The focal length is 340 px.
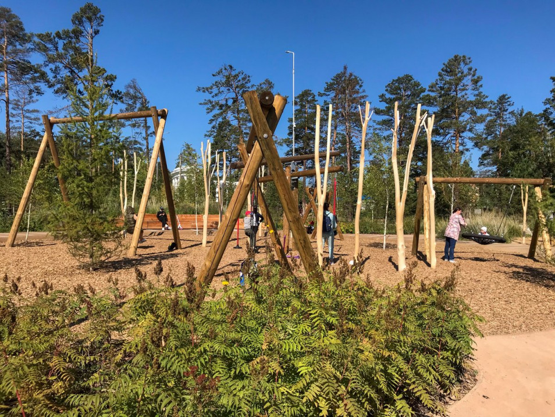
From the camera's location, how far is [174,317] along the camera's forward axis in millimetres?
2404

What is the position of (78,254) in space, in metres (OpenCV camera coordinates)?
(-4.11, 0.95, 7.13)

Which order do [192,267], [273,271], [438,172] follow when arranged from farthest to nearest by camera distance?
[438,172], [273,271], [192,267]

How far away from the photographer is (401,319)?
274cm

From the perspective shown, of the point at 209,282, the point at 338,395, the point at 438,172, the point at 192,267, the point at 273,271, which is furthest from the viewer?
the point at 438,172

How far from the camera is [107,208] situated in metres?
7.62

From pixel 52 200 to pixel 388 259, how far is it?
8159 mm

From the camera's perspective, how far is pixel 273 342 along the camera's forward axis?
2.28 meters

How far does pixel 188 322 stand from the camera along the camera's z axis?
2.37 metres

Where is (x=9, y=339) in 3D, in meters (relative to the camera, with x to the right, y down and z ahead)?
(-1.79, 0.88, 2.31)

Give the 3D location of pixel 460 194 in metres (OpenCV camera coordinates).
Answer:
(10.74, -0.80, 20.23)

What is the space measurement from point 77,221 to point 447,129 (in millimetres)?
36729

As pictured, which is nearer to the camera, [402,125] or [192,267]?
[192,267]

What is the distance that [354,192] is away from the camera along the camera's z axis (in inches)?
1093

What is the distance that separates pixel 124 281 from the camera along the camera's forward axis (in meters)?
6.23

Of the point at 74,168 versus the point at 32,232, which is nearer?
the point at 74,168

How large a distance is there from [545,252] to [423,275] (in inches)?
153

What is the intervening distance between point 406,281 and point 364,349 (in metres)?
1.22

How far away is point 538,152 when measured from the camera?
60.3ft

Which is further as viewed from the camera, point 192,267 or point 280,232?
point 280,232

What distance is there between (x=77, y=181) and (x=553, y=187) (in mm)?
9707

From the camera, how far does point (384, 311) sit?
296 centimetres

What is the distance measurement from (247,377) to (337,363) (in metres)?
0.58
